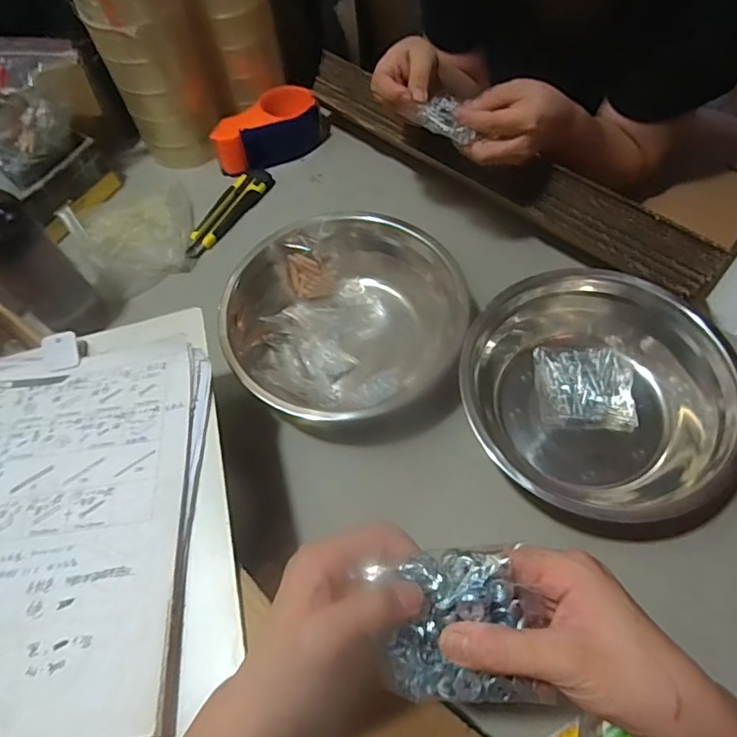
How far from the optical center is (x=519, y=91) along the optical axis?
526 millimetres

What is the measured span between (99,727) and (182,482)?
151 millimetres

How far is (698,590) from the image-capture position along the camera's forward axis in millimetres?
482

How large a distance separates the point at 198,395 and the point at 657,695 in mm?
353

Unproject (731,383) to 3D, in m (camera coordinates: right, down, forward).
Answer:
(0.319, 0.014, 0.472)

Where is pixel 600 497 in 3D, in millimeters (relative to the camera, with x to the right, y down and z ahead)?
(207, 116, 481)

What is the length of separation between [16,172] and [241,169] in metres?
0.270

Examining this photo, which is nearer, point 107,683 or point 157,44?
point 107,683

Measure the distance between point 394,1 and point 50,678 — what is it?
988mm

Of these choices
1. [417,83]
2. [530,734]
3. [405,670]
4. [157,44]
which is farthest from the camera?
[157,44]

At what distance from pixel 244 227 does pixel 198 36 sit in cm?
23.1

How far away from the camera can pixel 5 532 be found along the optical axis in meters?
0.391

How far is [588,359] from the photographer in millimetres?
570

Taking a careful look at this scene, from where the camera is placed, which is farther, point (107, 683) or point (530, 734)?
point (530, 734)

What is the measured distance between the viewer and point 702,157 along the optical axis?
28.84 inches

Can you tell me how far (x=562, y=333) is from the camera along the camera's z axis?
0.574 metres

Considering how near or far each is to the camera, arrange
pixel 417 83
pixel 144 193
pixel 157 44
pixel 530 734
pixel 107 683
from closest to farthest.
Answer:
pixel 107 683 → pixel 530 734 → pixel 417 83 → pixel 157 44 → pixel 144 193

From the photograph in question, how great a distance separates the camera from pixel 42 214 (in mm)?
643

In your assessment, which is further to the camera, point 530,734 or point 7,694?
point 530,734

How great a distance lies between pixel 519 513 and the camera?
1.736 ft

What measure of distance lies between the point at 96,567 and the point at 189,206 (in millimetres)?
494

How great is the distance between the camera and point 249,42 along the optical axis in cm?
70.3

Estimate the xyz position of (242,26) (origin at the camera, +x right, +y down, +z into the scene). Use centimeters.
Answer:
(-16.0, -43.4, 68.3)
